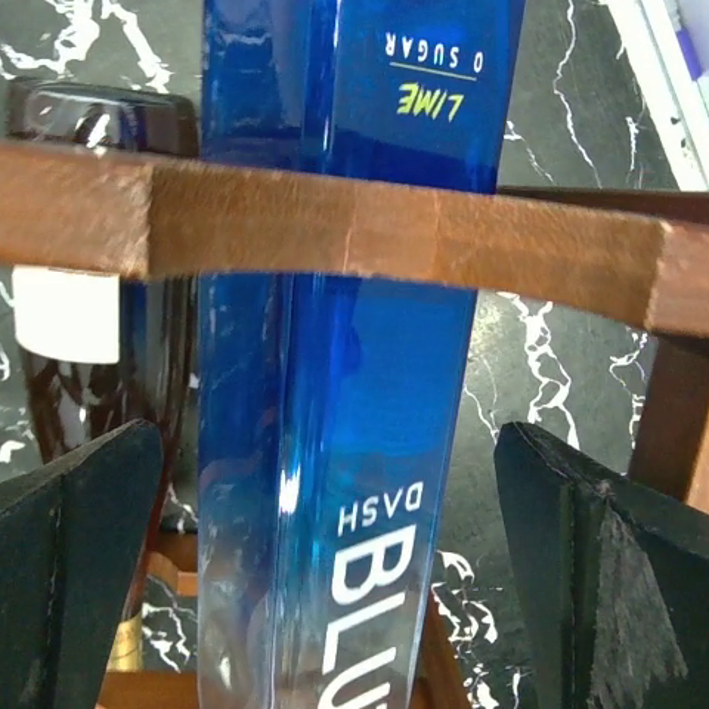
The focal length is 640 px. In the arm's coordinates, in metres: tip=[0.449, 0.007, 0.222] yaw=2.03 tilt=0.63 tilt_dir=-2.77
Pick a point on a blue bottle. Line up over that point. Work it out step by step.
Blue bottle: at (359, 84)
Where the gripper would land: (328, 426)
Gap right in the picture ≈ 0.006 m
Gap up in the picture ≈ 0.074 m
Picture right, in the arm's axes = (cos(yaw), sin(yaw)) = (cos(2.03), sin(2.03)) = (-0.443, 0.896)
Picture up, in the arm's axes = (-sin(yaw), cos(yaw)) = (-0.896, -0.443)
Move = gap right * picture right + gap up * picture up = 0.006 * (-0.443, 0.896) + 0.074 * (-0.896, -0.443) = (-0.069, -0.027) m
Target = tip + move = (0.449, 0.007) + (-0.069, -0.027) = (0.380, -0.020) m
Length of the move = sqrt((-0.069)^2 + (-0.027)^2) = 0.074 m
Lined up to begin with (within 0.02 m)? 0.074 >= 0.02, so no
